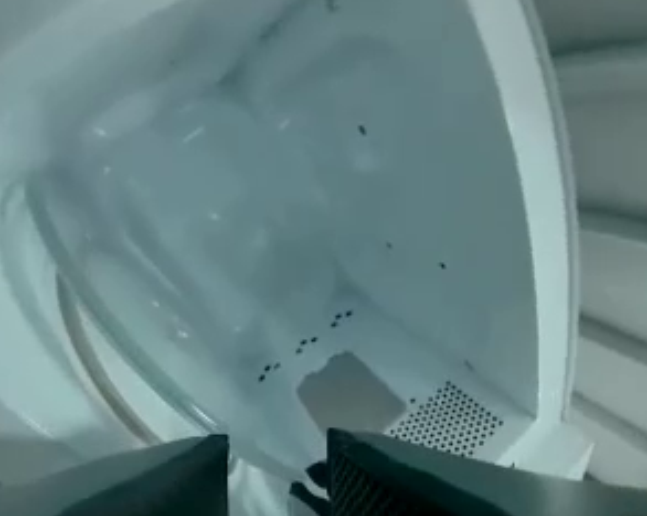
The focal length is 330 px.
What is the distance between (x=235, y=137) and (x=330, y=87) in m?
0.147

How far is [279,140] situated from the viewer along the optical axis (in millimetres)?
302

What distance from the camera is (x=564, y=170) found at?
0.426 feet

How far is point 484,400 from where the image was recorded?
230mm

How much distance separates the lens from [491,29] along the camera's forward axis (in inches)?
3.79

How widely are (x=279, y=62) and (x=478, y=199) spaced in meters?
0.157

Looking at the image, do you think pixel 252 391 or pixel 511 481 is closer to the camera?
pixel 511 481

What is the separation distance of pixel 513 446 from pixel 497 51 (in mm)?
230

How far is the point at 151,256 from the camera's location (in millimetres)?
309

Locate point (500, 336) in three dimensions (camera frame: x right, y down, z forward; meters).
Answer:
(0.108, 0.047, 0.193)

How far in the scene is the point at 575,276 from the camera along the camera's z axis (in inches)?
6.21

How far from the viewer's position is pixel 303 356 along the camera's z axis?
14.31 inches

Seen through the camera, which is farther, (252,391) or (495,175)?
(252,391)

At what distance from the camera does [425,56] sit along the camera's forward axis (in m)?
0.118

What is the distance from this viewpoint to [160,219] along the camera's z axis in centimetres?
30.2

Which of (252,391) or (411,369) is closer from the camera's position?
(411,369)

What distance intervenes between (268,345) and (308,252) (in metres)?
0.120

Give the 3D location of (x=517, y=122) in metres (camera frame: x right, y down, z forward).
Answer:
(0.071, -0.049, 0.111)

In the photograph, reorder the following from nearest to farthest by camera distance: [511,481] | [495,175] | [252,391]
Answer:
[511,481] < [495,175] < [252,391]

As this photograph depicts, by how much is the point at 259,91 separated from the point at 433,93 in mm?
179

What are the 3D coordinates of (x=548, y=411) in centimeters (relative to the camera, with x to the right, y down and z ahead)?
(16.0, 10.4, 20.3)

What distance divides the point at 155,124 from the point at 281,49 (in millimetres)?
147

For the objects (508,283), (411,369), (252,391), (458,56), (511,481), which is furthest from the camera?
(252,391)
